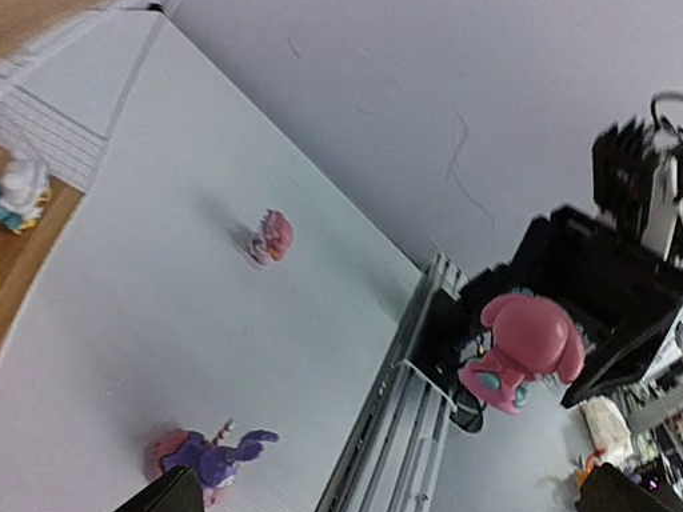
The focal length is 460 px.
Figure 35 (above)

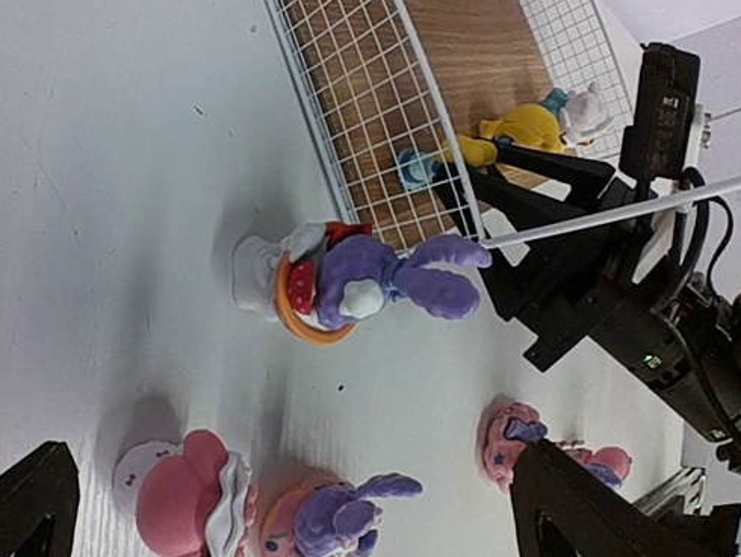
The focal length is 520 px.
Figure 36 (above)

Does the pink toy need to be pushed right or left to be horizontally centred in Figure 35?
left
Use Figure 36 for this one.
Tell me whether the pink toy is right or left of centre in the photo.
left
